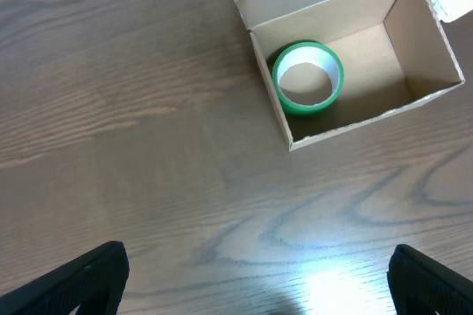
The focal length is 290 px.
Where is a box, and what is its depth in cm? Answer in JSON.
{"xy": [383, 34], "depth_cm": 40.0}
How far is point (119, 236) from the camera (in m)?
0.415
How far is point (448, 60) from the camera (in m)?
0.305
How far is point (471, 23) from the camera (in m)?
0.389
